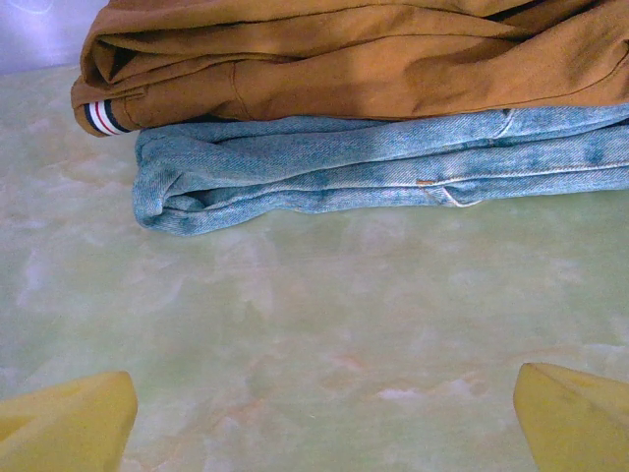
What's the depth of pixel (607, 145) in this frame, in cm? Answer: 19.2 cm, roughly.
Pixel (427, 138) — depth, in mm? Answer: Its depth is about 193 mm.
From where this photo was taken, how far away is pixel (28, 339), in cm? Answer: Close to 18.3 cm.
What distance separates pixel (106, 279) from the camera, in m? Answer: The depth is 0.203 m.
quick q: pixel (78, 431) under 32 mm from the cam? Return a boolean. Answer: false
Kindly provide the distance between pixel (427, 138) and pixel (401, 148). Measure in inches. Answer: Roughly 0.5 in.
